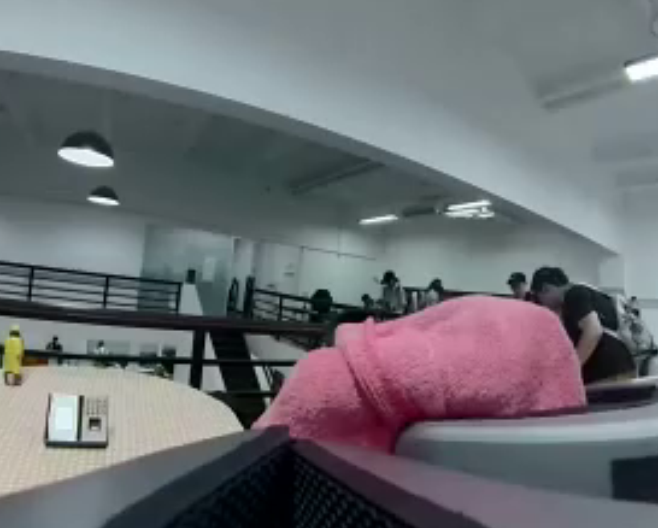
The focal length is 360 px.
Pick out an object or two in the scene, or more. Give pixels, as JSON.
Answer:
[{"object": "pink cloth", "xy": [451, 365]}]

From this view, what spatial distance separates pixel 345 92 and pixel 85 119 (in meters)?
5.106

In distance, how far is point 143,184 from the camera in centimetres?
660.8

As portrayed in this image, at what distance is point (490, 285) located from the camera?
685.7 cm

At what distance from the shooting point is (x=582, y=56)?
10.749 ft

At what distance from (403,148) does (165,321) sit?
80.79 inches

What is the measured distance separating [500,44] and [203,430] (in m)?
4.344

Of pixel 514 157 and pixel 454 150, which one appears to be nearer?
pixel 454 150

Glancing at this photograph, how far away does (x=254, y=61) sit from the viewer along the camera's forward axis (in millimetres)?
2036

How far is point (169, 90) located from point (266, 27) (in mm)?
808

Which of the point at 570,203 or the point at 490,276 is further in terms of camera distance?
the point at 490,276

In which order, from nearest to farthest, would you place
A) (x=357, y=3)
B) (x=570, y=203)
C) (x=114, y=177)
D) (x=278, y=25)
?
(x=278, y=25)
(x=357, y=3)
(x=570, y=203)
(x=114, y=177)

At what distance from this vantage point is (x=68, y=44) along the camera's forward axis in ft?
4.725

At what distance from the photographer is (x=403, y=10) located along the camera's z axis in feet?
9.138

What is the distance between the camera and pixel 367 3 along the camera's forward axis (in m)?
2.576

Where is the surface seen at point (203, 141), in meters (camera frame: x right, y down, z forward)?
(-2.235, -2.235, 6.095)

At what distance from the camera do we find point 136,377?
1390 mm

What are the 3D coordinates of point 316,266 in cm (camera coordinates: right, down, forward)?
(-27.0, 5.5, 827.5)
